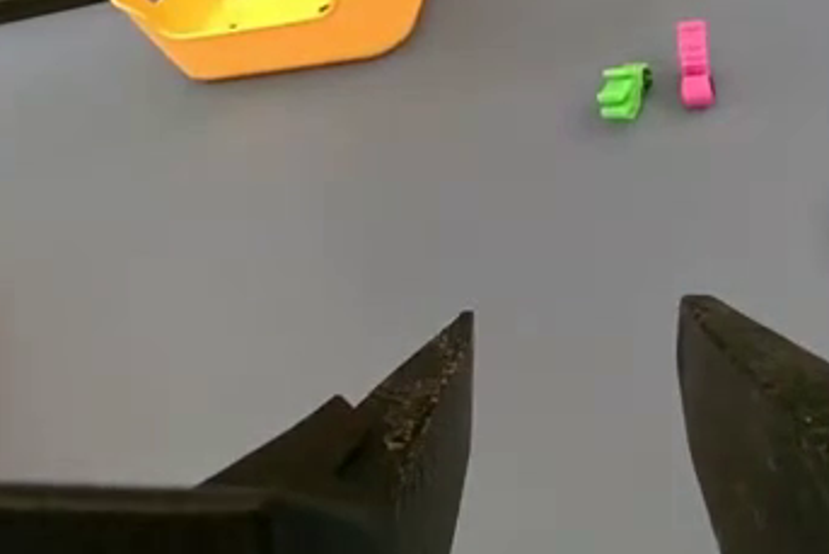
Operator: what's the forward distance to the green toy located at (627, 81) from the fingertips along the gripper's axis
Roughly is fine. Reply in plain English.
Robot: Only counting the approach direction, the green toy located at (627, 81) is forward of the fingertip plane by 20 centimeters.
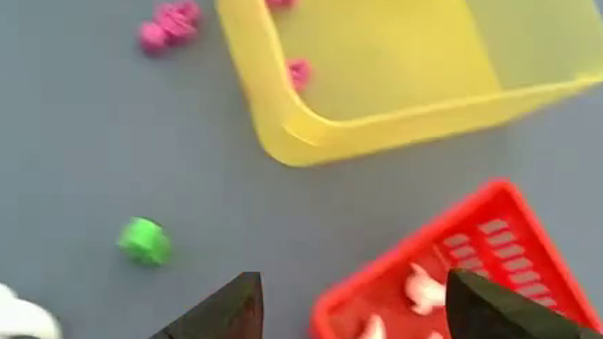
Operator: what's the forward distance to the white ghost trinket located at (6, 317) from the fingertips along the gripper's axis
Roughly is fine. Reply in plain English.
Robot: Only counting the approach direction, the white ghost trinket located at (6, 317) is forward of the fingertip plane by 5 centimeters.
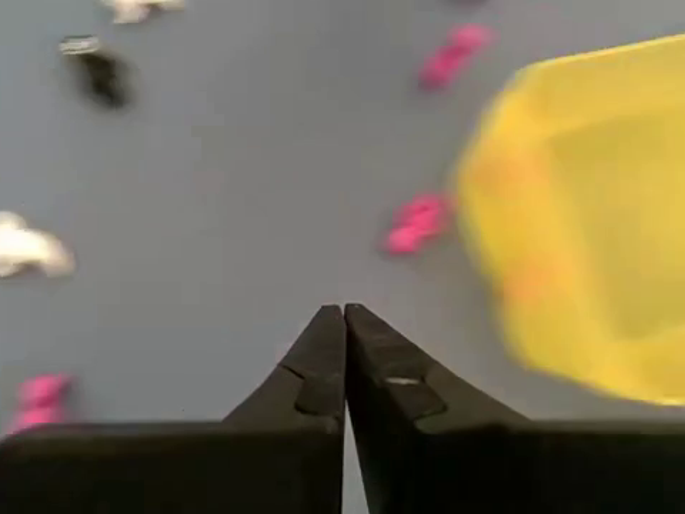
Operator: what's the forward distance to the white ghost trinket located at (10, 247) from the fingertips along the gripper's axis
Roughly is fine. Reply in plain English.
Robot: Only counting the approach direction, the white ghost trinket located at (10, 247) is forward of the fingertip plane by 8 centimeters.
